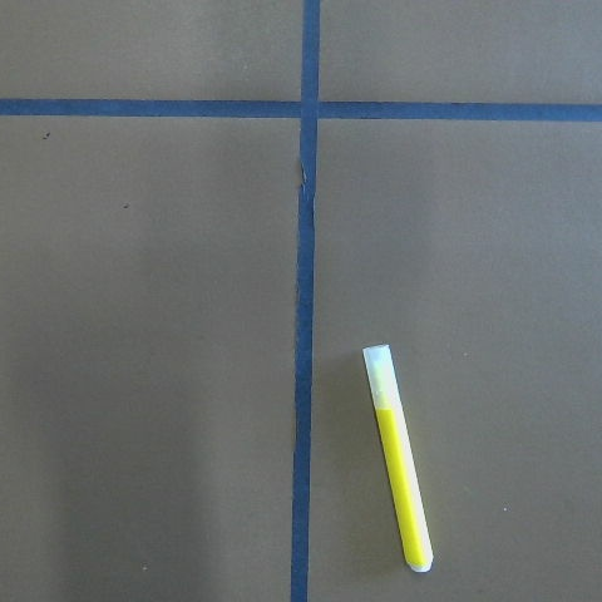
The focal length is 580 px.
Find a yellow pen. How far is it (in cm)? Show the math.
Location: (380, 369)
Edges: (376, 347), (422, 571)
Span in the image = √((422 - 376)² + (571 - 347)²) = 229 px
True span ≈ 13.5 cm
Depth = focal length · true span / span in the image = 580 · 13.5 / 229 = 34.2 cm
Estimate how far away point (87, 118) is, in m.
0.354
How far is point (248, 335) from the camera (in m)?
0.352
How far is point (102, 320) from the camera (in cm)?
35.3
